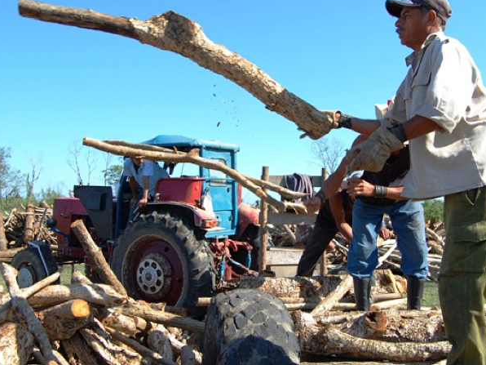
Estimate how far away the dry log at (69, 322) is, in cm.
317.8
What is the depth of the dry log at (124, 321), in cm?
351.2
